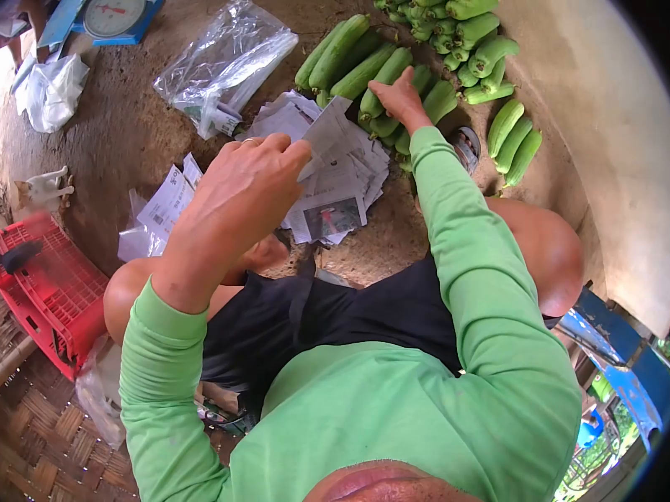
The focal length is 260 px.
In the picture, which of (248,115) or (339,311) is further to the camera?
(248,115)

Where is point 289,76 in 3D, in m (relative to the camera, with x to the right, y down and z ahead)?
(-0.104, -0.440, 0.534)

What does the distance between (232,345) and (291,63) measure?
0.634m

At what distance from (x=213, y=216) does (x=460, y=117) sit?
0.688 metres

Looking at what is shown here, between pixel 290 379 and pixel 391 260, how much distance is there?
0.493 meters

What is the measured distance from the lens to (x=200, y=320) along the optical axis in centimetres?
21.0

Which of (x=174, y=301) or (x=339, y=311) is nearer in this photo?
(x=174, y=301)

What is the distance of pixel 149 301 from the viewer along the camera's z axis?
176 millimetres

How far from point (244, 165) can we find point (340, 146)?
43.3cm

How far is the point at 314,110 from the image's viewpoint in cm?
54.3

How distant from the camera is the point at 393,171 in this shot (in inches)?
25.37

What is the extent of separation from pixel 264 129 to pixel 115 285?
1.632ft

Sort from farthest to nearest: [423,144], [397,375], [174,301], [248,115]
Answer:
[248,115]
[423,144]
[397,375]
[174,301]

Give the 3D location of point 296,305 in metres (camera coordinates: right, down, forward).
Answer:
(-0.058, 0.085, 0.389)

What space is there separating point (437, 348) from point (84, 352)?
40.57 inches

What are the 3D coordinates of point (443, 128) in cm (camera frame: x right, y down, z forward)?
(28.5, -31.2, 56.5)

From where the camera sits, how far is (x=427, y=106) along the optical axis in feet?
1.675

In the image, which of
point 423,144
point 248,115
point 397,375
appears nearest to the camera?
point 397,375

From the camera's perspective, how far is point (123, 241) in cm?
63.2

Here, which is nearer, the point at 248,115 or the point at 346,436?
the point at 346,436

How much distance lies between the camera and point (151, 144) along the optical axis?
0.555m

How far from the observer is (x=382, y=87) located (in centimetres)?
42.2

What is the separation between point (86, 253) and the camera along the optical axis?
26.91 inches
